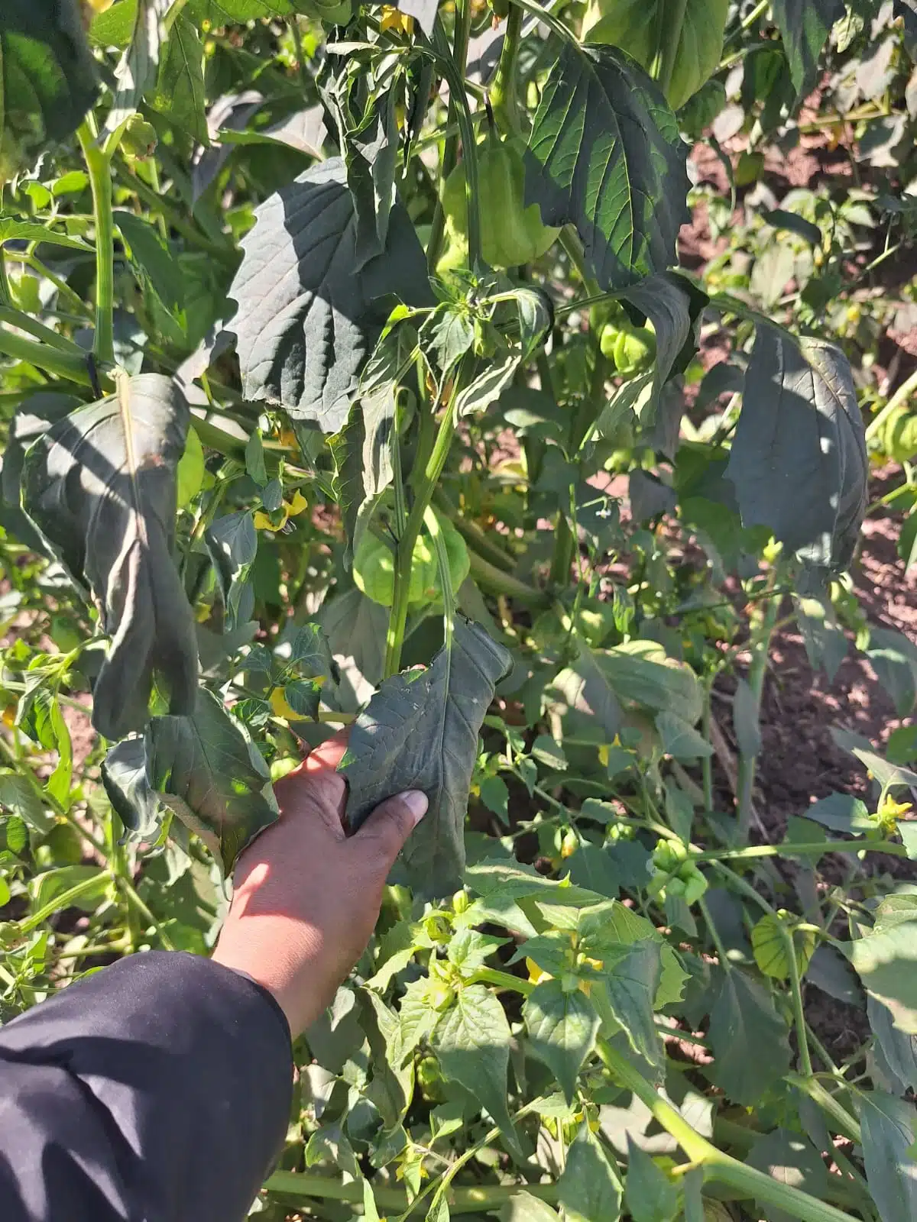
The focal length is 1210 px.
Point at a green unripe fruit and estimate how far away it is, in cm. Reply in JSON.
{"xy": [497, 211], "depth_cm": 42.8}
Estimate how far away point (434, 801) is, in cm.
43.1
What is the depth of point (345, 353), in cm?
40.8
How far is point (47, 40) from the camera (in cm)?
30.1
